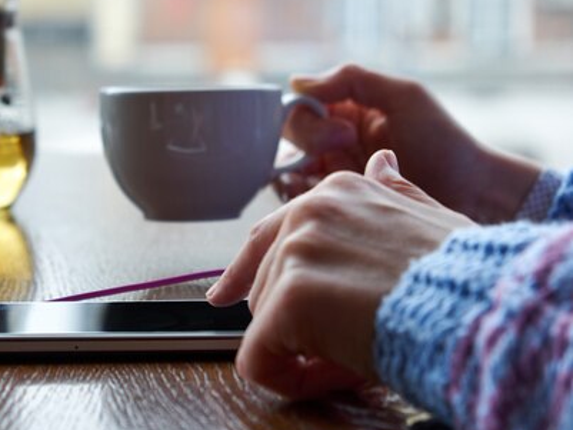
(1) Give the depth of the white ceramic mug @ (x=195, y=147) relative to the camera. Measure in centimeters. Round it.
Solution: 94 centimeters
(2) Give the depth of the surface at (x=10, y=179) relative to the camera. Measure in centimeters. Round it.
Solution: 106 centimeters
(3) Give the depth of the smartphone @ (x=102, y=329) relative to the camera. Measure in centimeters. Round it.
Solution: 76 centimeters
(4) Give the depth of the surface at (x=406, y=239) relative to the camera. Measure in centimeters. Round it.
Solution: 69 centimeters
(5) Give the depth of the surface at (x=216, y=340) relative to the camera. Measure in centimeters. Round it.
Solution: 75 centimeters
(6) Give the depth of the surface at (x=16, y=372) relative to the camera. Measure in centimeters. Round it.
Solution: 73 centimeters
